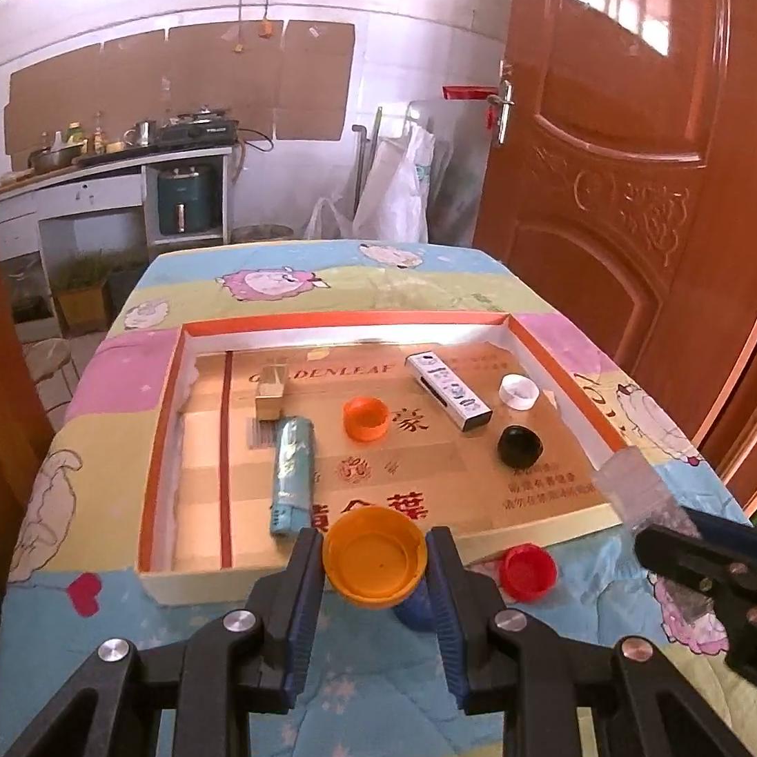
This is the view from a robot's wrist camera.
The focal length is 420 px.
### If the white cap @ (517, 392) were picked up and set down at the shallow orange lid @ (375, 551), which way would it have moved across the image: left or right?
Left.

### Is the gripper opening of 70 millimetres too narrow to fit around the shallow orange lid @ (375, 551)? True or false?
False.

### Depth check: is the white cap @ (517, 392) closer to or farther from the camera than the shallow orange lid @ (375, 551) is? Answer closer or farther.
Farther.

